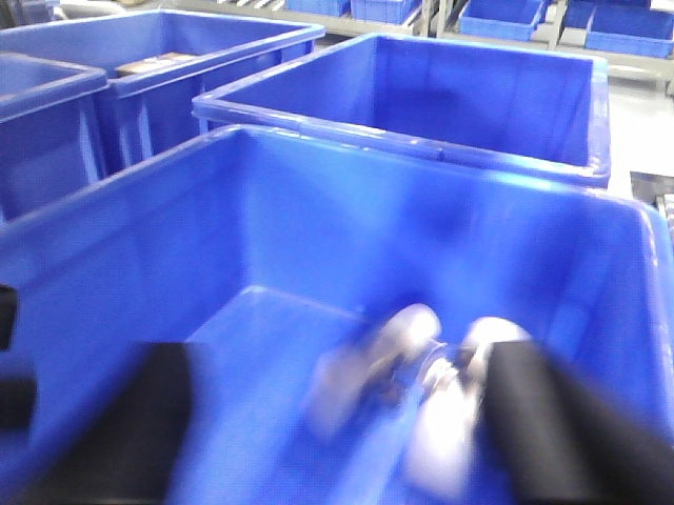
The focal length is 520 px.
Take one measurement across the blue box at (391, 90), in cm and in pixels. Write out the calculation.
Physical size ≈ 34.0 cm
Endpoints: (269, 71), (608, 125)
Size in pixels = √((608 − 269)² + (125 − 71)²) = 343 px
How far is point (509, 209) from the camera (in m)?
0.38
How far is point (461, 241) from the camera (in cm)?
40.9
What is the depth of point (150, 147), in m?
0.57
